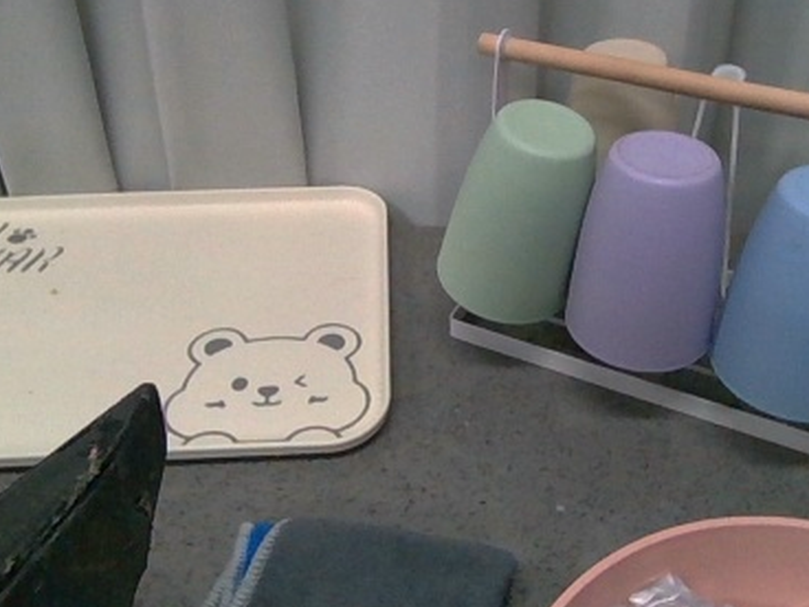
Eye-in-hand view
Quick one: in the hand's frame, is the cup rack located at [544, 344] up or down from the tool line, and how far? 25.9 cm down
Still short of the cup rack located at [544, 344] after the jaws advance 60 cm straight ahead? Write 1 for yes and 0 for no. 0
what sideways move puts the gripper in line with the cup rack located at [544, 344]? 5.6 cm to the right
